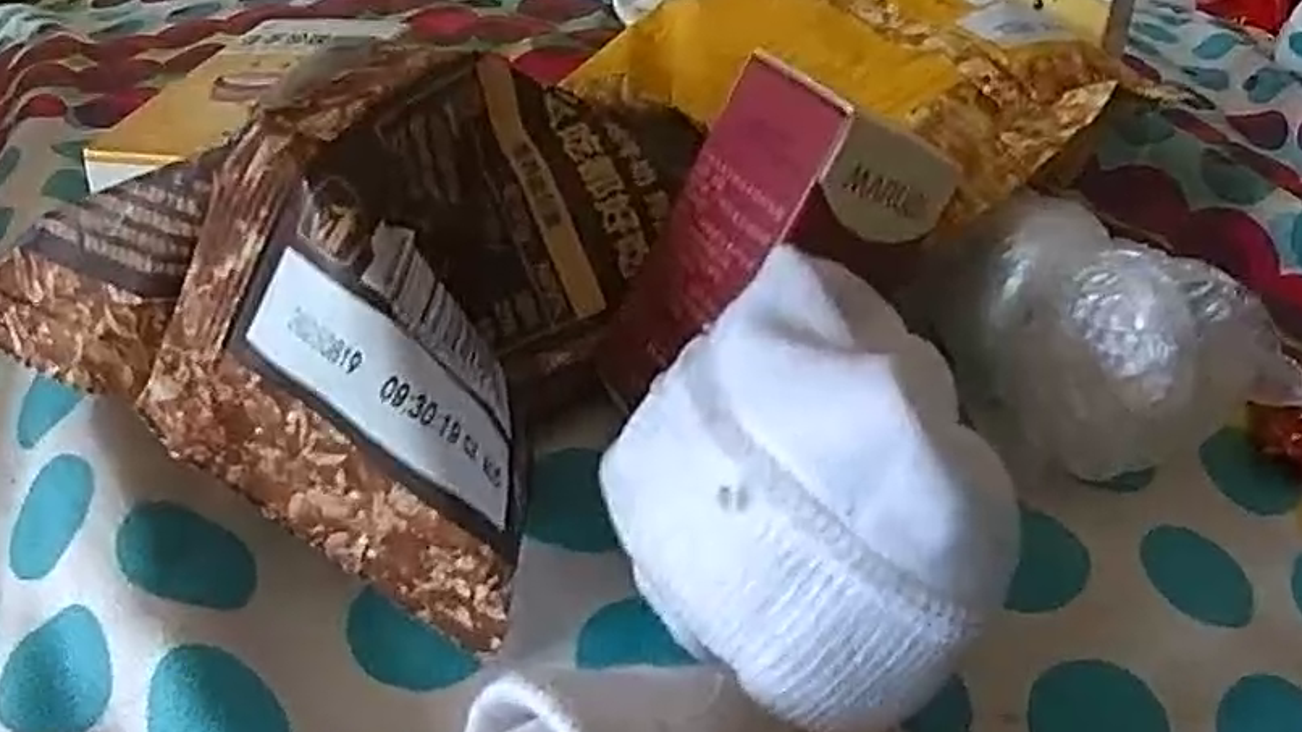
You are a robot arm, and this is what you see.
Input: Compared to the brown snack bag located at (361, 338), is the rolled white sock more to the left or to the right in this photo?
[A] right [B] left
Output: A
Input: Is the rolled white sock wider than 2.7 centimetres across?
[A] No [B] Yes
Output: B
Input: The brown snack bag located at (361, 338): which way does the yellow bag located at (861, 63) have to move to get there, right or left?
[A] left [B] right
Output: A
